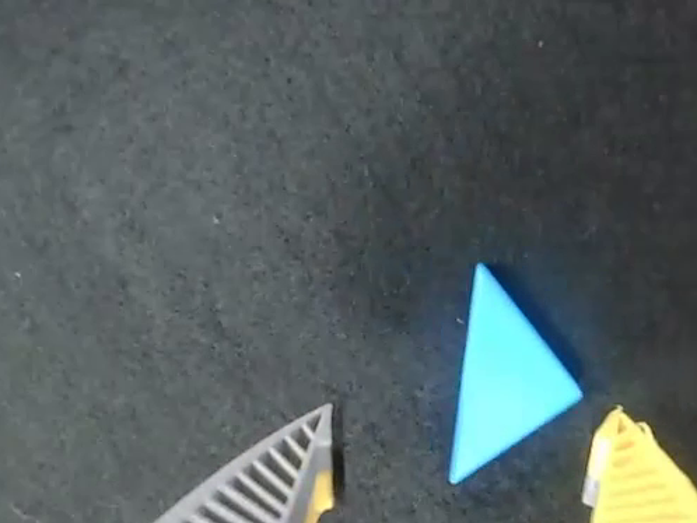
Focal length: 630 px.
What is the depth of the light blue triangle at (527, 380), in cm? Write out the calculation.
Real size: about 2.5 cm
Endpoints: (462, 373), (578, 387)
Apparent size = sqrt((578 - 462)^2 + (387 - 373)^2) = 117 px
Depth = focal length * real size / apparent size = 630 * 2.5 / 117 = 13.5 cm
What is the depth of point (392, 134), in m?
0.140
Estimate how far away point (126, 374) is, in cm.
16.7
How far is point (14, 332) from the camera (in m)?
0.173
